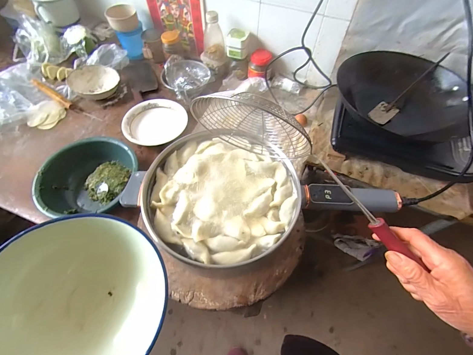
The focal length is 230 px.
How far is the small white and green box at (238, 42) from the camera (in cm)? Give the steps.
Edge pixels: (237, 28), (237, 60)
Real size ≈ 11.2 cm
Apparent size = 60 − 28 = 32 px
Distance = focal length × real size / apparent size = 230 × 11.2 / 32 = 80.5 cm
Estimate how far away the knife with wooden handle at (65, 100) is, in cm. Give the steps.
Edge pixels: (33, 79), (97, 120)
Real size ≈ 26.6 cm
Apparent size = √((97 − 33)² + (120 − 79)²) = 76 px
Distance = focal length × real size / apparent size = 230 × 26.6 / 76 = 80.5 cm
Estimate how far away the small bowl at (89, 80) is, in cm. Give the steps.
Edge pixels: (66, 81), (119, 81)
Real size ≈ 19.2 cm
Apparent size = 119 − 66 = 53 px
Distance = focal length × real size / apparent size = 230 × 19.2 / 53 = 83.3 cm
